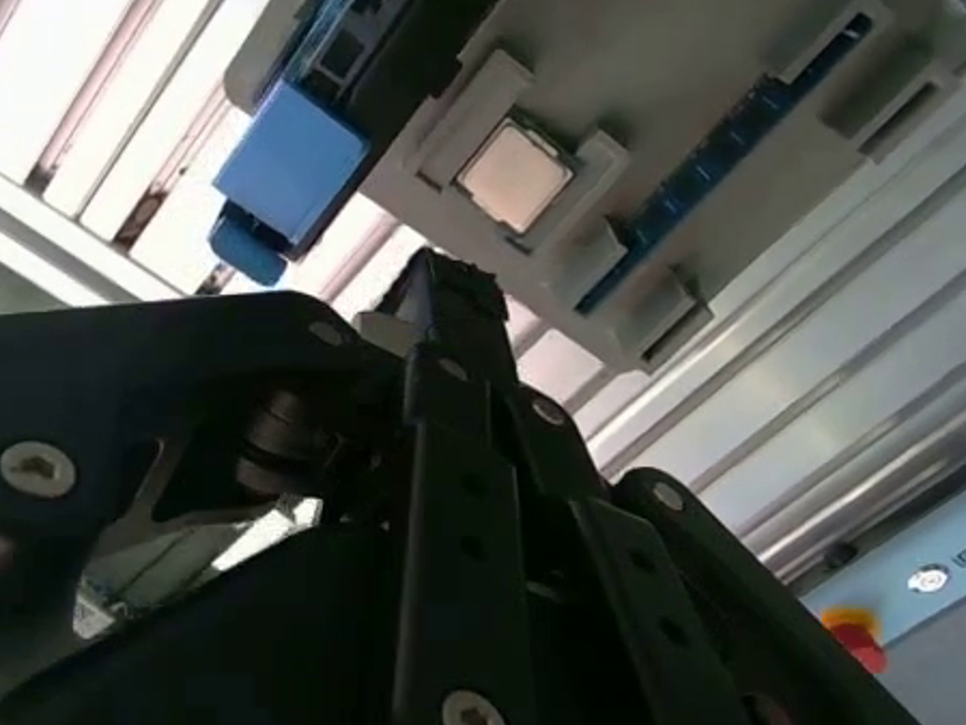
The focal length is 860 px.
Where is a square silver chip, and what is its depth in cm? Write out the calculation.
Location: (510, 173)
Opposite edges: (484, 212), (545, 142)
Span in pixels = sqrt((545 - 484)^2 + (212 - 142)^2) = 93 px
True span: about 3.3 cm
Distance = focal length * true span / span in pixels = 860 * 3.3 / 93 = 30.5 cm
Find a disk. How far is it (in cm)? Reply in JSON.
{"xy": [287, 173], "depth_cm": 16.8}
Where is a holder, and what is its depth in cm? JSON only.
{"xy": [739, 22], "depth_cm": 29.1}
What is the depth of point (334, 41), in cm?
16.0
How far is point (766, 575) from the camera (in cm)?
11.1
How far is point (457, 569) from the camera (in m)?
0.08
